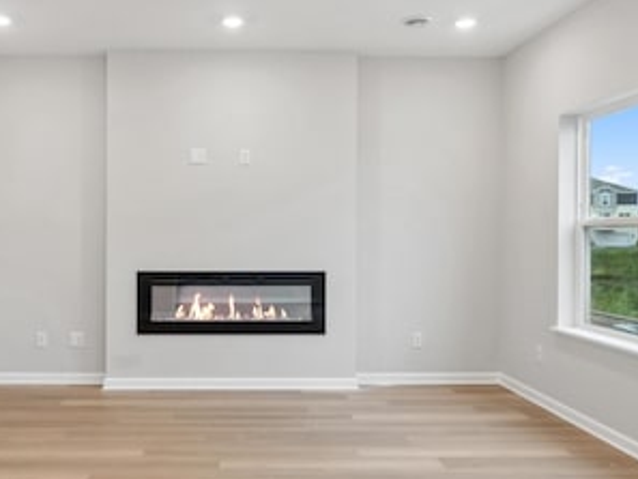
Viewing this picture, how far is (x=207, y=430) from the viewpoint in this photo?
133 inches

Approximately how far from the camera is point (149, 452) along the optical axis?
3.00 m

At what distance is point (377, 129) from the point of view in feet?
15.5

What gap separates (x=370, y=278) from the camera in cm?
472

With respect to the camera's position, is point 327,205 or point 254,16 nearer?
point 254,16

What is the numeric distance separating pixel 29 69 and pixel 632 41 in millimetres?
3983

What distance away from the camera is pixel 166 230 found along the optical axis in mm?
4295

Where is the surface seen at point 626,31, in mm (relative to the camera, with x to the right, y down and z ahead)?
(1591, -1106, 3418)

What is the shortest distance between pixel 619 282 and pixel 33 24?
399 centimetres

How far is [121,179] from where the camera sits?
4227 mm

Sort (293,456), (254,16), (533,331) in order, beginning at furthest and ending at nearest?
(533,331) → (254,16) → (293,456)

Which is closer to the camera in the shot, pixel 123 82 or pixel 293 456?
pixel 293 456

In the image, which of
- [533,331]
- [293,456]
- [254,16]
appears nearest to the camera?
[293,456]

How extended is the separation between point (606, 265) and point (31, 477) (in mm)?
3501

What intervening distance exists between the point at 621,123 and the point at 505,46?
1.15 meters

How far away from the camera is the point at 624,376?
11.3 feet

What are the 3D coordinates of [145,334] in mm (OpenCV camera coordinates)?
(-1322, 709, 4251)

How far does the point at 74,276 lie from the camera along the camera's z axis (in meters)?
4.34

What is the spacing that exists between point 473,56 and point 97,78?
2.93m

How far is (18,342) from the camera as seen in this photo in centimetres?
427

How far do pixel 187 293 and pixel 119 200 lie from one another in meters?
0.87

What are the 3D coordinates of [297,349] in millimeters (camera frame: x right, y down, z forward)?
(-191, 828, 4450)
